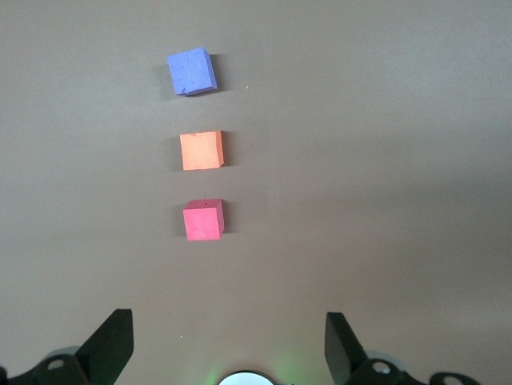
Along the gripper's pointing direction, how far is the fingertip plane from the purple cube near (193,71)? Answer in cm. A rough figure will do.
37 cm
How far from the tips of my gripper is the red-pink cube near (203,220)? Answer in cm. A rough figure will do.
42 cm
How far should I advance the hand so its fingertips are level with the orange block? Answer in cm. A rough figure will do.
39 cm
